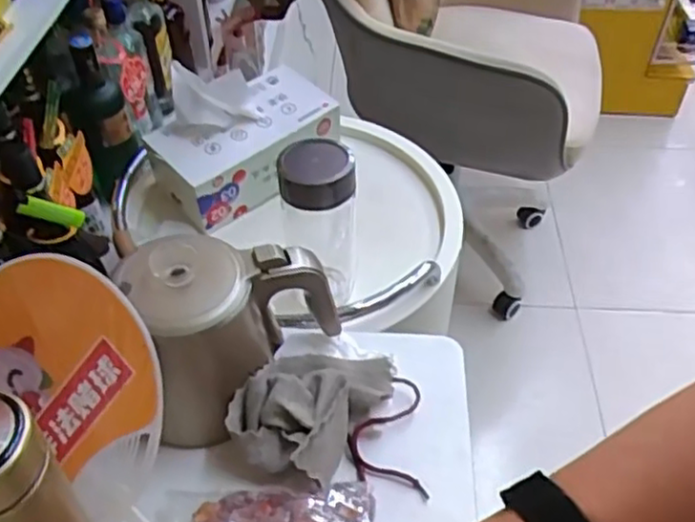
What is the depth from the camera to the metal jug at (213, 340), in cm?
58.4
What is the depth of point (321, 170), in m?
0.669
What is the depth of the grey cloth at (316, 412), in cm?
59.7
